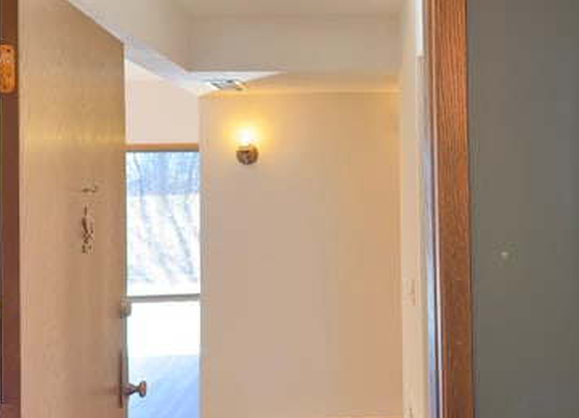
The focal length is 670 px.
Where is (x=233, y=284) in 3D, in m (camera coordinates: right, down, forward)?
(-0.36, 0.50, 4.53)

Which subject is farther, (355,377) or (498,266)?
(355,377)

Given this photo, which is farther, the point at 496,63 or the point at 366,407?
the point at 366,407

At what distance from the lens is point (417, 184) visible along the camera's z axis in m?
2.82

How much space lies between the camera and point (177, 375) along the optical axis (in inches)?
235

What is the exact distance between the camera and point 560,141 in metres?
1.14

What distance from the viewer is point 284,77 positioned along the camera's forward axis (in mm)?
3793

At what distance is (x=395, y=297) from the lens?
14.5 ft

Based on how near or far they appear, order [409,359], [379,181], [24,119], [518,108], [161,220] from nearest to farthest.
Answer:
[518,108]
[24,119]
[409,359]
[379,181]
[161,220]

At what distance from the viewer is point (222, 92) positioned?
441 cm

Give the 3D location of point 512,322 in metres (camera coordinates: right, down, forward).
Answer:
(0.39, 0.20, 1.15)

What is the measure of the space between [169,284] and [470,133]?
21.5 ft

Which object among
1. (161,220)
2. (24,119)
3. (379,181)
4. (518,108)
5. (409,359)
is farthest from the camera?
(161,220)

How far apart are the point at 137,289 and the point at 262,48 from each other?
4.49 meters

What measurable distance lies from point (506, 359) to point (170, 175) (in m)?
6.32

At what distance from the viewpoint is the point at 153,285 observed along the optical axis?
7.44 m

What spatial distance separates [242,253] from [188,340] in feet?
9.06

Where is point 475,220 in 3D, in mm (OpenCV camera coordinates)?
(327, 20, 1148)

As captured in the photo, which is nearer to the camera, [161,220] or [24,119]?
[24,119]

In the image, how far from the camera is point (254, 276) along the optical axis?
14.8ft

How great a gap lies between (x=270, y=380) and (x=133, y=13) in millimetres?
2704

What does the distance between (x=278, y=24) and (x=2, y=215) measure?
93.1 inches

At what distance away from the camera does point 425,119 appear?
1.25m
